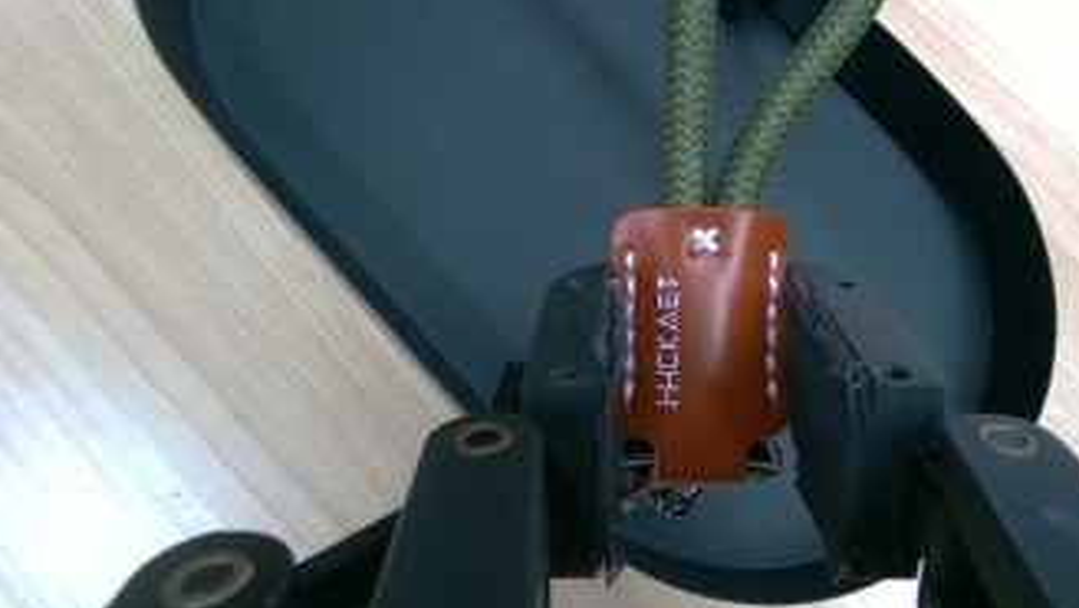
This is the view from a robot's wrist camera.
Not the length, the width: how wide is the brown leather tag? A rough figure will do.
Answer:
Roughly 2 cm
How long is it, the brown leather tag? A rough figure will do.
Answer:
Roughly 3 cm
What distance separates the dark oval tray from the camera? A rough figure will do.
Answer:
Roughly 23 cm
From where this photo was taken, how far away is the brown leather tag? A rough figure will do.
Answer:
Roughly 8 cm
